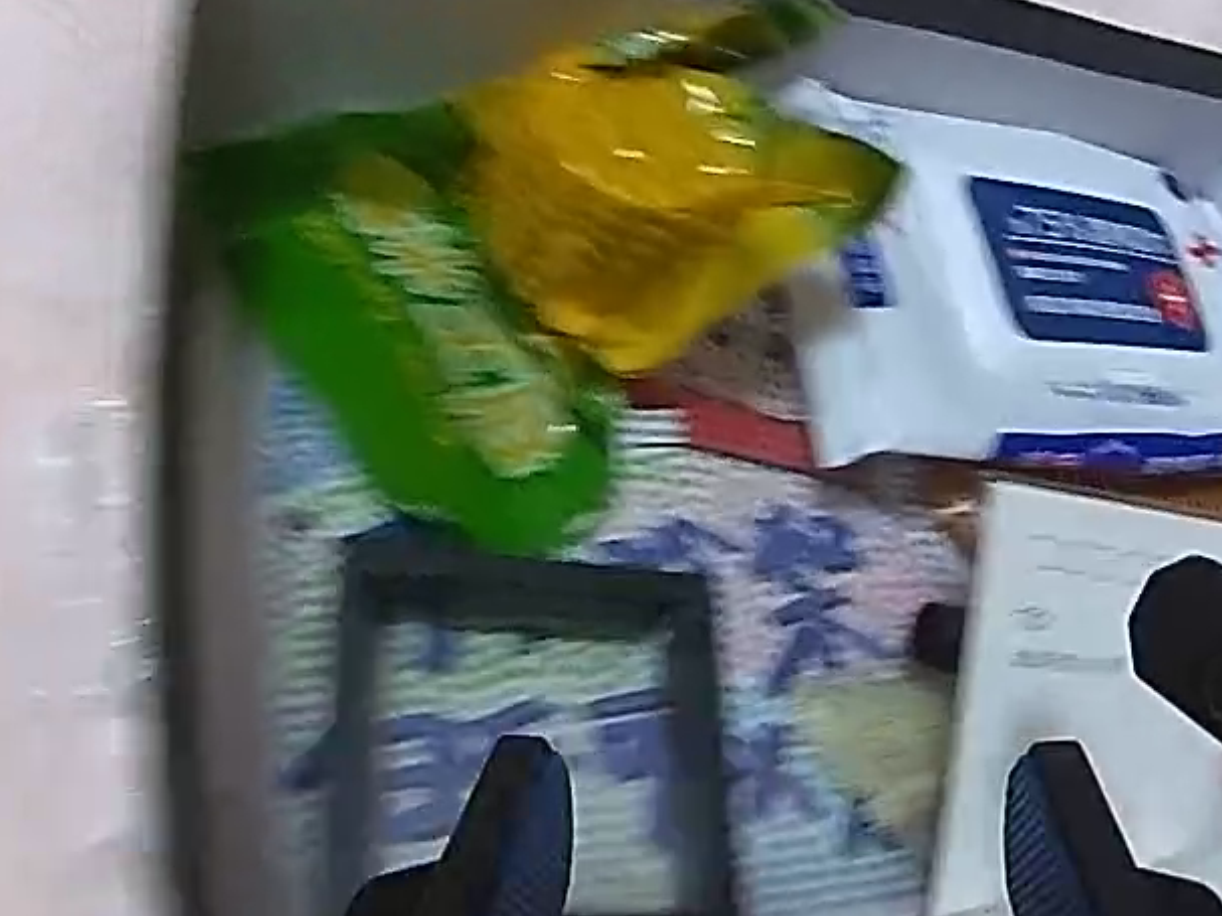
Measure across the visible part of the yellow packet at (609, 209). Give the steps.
True span: about 6.7 cm
Edges: (490, 255), (824, 129)
Apparent span = sqrt((824 - 490)^2 + (255 - 129)^2) = 357 px
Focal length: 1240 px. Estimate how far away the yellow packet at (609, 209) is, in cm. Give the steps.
Distance from the camera = focal length * true span / apparent span = 1240 * 6.7 / 357 = 23.3 cm
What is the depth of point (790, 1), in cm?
23.1
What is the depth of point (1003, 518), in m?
0.224
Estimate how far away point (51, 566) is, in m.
0.209
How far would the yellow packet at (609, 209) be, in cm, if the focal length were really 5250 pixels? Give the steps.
Distance from the camera = focal length * true span / apparent span = 5250 * 6.7 / 357 = 98.5 cm
